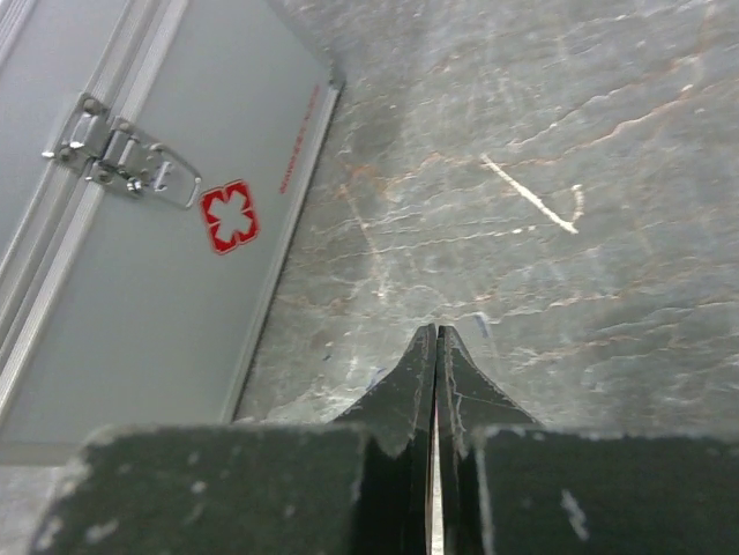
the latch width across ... 3 centimeters
